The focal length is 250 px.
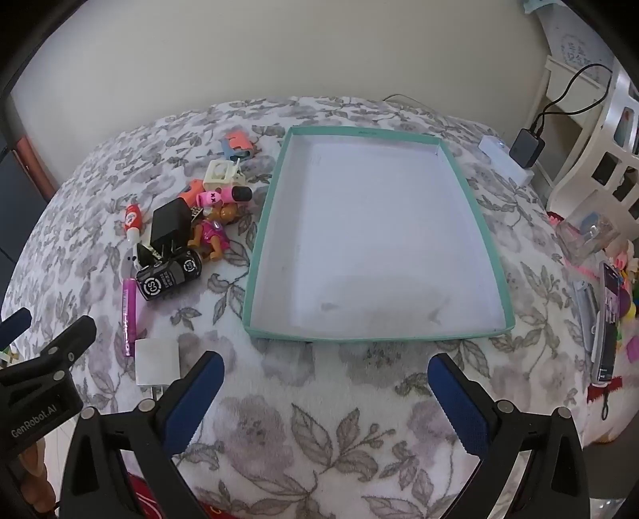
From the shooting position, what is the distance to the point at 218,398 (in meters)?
0.17

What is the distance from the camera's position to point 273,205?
0.26m

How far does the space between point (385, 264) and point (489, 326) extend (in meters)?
0.12

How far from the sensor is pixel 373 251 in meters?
0.23

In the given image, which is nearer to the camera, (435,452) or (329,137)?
(435,452)

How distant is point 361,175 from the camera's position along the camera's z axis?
0.29 metres

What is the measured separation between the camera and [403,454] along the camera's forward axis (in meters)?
0.15

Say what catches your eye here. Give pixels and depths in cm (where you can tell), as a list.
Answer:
- empty teal box [376, 244]: 23.7 cm
- phone [609, 319]
- white power strip [505, 158]: 30.3 cm
- clear plastic box [587, 236]

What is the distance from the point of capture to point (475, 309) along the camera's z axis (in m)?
0.20

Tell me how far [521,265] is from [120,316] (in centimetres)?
47.2

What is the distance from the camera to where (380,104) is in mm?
408

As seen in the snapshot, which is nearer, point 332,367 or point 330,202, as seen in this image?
point 332,367

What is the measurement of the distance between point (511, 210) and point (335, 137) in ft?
0.92

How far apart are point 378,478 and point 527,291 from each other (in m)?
0.25

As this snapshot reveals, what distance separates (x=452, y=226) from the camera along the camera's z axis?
0.814ft

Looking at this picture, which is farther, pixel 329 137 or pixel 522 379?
pixel 329 137

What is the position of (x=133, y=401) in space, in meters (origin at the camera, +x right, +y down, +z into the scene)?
(-0.183, 0.116, 0.162)

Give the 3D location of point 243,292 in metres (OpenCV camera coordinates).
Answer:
(-0.074, 0.010, 0.218)
